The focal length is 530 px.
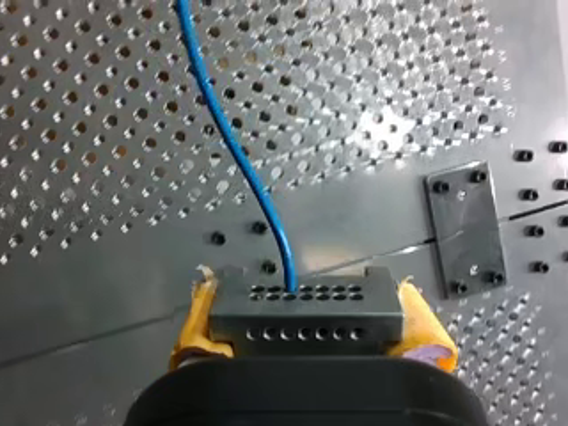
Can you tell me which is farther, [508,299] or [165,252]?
[508,299]

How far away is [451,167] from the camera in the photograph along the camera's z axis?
40.2 centimetres

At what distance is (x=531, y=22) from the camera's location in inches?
15.61

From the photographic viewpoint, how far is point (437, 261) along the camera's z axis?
1.351 feet

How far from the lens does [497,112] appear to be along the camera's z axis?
40.2cm

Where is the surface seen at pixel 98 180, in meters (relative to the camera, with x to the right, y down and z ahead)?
(-0.124, -0.022, 0.363)

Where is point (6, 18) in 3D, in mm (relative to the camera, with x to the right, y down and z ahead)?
(-172, -120, 340)

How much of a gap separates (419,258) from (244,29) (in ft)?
0.691

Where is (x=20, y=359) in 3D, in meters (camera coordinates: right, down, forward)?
(-0.182, 0.101, 0.372)

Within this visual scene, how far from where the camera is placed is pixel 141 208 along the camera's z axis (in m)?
0.373

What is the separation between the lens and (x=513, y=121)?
1.331ft

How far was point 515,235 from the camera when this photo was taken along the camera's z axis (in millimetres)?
419

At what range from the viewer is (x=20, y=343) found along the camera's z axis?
0.369m

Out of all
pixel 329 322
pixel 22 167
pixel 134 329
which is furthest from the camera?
pixel 134 329

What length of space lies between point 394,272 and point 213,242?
0.140m

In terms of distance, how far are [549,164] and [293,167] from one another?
0.203 m

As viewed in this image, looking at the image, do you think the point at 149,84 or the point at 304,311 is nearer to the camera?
the point at 304,311

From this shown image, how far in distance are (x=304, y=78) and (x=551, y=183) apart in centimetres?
21.2

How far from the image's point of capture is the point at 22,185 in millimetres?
355

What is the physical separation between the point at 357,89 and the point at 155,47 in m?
0.141

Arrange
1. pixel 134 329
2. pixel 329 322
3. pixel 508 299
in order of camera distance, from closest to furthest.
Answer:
pixel 329 322
pixel 134 329
pixel 508 299

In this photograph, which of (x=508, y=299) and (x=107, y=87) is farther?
(x=508, y=299)

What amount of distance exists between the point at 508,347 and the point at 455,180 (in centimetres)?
14.9
